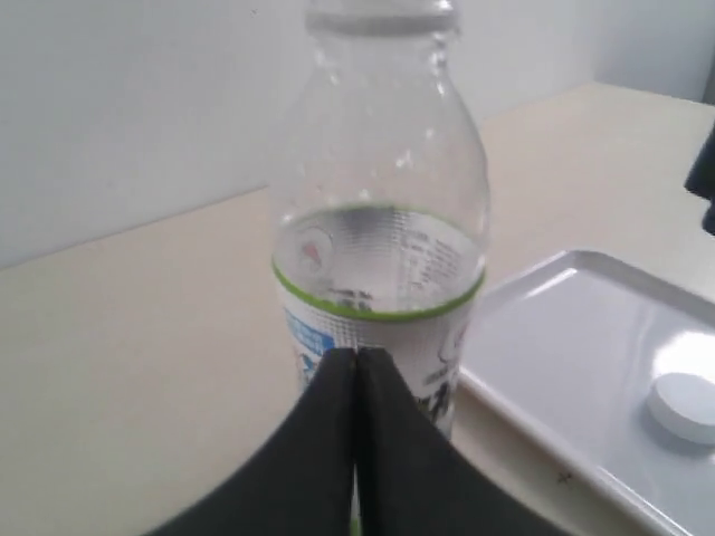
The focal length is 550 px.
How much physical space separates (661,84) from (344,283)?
1.158 meters

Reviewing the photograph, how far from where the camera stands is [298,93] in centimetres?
54.1

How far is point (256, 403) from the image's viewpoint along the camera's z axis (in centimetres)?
31.0

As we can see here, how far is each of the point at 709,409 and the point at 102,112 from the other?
44.9cm

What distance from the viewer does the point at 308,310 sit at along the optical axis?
0.157 meters

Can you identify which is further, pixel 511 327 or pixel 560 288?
pixel 560 288

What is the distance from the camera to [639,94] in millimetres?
887

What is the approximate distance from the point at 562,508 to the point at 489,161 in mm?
437

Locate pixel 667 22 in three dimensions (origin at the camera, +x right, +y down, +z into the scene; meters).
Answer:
(0.557, -0.394, 0.993)

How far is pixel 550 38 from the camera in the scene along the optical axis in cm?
77.4

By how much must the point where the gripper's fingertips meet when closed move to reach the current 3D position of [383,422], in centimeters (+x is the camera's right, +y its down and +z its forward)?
(0.3, -0.4, -3.3)

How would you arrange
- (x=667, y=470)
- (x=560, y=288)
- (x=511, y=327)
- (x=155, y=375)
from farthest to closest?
(x=560, y=288) → (x=511, y=327) → (x=155, y=375) → (x=667, y=470)

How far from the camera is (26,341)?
0.356 m

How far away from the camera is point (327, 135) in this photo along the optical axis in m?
0.594

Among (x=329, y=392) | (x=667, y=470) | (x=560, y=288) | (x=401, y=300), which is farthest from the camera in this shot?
(x=560, y=288)

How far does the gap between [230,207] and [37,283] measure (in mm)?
176

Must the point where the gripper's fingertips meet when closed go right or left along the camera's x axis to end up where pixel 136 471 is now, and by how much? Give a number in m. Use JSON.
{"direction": "left", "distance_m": 0.109}

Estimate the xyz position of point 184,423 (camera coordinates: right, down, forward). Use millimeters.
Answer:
(-92, 97, 297)

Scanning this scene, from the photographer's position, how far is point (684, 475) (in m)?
0.272

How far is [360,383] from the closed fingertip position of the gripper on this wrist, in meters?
0.018

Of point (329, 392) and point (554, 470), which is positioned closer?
point (329, 392)

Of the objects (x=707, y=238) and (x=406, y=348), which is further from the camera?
(x=707, y=238)

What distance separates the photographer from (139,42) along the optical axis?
422mm

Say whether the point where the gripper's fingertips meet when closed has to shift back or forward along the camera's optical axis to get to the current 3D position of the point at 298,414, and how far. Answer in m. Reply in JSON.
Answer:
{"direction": "back", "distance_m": 0.030}

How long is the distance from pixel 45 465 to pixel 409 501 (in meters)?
0.274

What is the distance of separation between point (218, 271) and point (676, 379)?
316 mm

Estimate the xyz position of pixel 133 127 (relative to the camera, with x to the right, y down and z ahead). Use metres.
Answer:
(-0.180, -0.094, 0.450)
